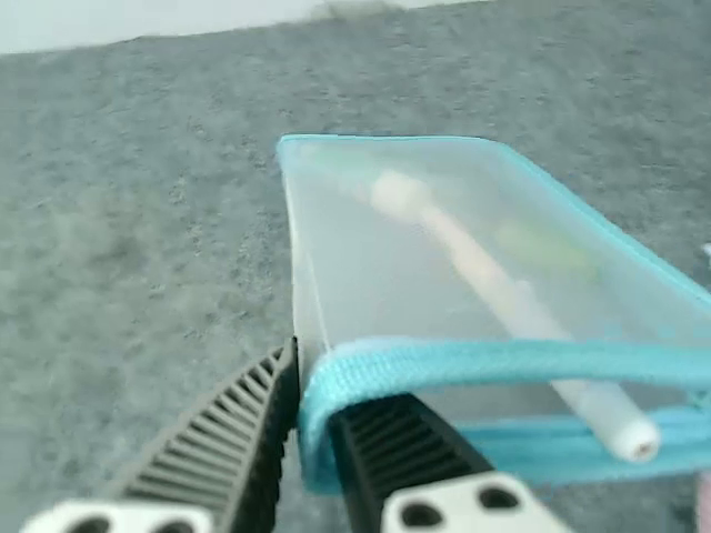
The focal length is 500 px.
<question>Estimate depth: the point at (399,23).
A: 385 mm
B: 610 mm
C: 966 mm</question>
<answer>A: 385 mm</answer>
<question>How far do you reckon the point at (399,23) is from the point at (434,91)?
A: 166 mm
B: 91 mm</question>
<answer>B: 91 mm</answer>
<question>Which is the far one, the point at (320,100) or the point at (224,195)?
A: the point at (320,100)
B: the point at (224,195)</question>
<answer>A: the point at (320,100)</answer>
<question>How far into the scene is the point at (123,47), counting from the camera?
A: 594 mm
B: 384 mm</question>
<answer>B: 384 mm</answer>
<question>What's the depth of the point at (688,166) in this frame?
A: 146 mm
B: 276 mm</question>
<answer>B: 276 mm</answer>
<question>From where this photo was taken, how far away is the point at (217,77)?
A: 354 mm
B: 213 mm</question>
<answer>A: 354 mm</answer>
<question>What's the distance from my viewpoint to the point at (434,91)?
A: 37 mm
B: 159 mm
C: 76 mm
D: 331 mm</question>
<answer>D: 331 mm</answer>
